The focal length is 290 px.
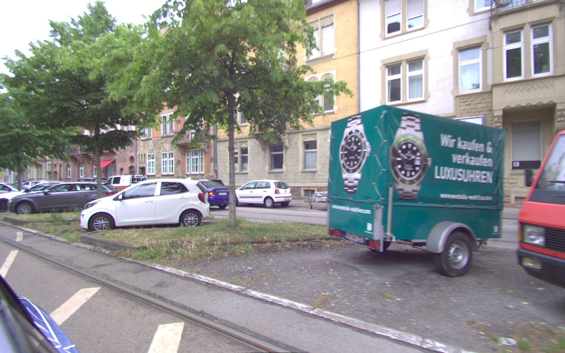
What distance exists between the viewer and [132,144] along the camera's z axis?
11.7 meters

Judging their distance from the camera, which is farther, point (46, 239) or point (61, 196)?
point (61, 196)

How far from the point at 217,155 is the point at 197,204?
15.1 meters

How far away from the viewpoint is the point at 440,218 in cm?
418

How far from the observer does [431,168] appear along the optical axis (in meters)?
4.20

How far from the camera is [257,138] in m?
19.9

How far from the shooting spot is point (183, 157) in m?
25.6

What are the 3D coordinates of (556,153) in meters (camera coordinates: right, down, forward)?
(2.99, -0.23, 3.15)

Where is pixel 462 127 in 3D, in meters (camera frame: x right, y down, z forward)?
(2.78, -0.70, 4.43)

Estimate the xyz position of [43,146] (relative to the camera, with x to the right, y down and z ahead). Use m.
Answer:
(-13.48, -1.65, 16.86)

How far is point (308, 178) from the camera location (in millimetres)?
18539

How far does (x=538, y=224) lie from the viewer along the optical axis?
118 inches

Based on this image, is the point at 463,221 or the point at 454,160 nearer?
the point at 463,221

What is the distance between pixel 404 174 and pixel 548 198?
1443 millimetres

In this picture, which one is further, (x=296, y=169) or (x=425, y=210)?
(x=296, y=169)

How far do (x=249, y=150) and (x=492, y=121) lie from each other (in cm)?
1765

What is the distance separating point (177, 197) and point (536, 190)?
25.6 ft

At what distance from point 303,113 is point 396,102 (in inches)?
132

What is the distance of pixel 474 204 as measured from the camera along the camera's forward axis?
4484 mm

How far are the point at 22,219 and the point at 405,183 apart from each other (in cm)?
1232

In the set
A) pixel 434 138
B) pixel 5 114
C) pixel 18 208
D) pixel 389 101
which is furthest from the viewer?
pixel 5 114

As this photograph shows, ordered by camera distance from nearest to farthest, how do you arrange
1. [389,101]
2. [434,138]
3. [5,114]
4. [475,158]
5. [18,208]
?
1. [389,101]
2. [434,138]
3. [475,158]
4. [18,208]
5. [5,114]

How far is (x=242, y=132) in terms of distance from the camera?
2179cm
